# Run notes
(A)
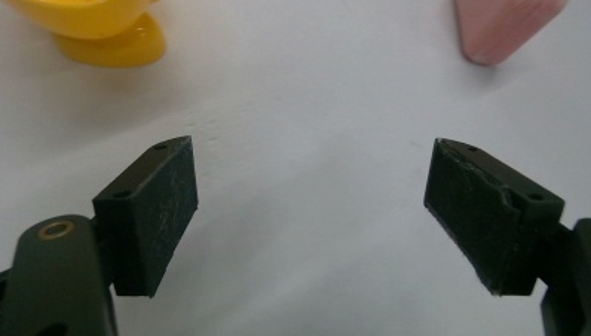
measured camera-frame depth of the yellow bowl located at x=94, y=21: 11.4 cm
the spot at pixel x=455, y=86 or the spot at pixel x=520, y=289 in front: the spot at pixel x=520, y=289
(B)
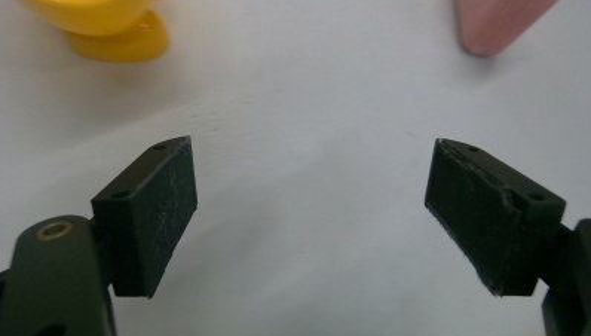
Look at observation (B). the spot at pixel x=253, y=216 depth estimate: 14.1 cm
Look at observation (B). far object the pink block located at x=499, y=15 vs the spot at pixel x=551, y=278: the pink block located at x=499, y=15
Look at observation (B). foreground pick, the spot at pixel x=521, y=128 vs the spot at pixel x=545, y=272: the spot at pixel x=545, y=272
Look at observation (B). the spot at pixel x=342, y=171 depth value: 16.0 cm
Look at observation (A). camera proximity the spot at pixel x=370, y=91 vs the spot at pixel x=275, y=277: the spot at pixel x=275, y=277
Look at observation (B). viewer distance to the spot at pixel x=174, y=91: 15.9 cm
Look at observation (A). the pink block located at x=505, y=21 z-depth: 18.3 cm
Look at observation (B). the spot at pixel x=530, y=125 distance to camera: 20.2 cm
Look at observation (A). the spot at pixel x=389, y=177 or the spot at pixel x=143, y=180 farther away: the spot at pixel x=389, y=177
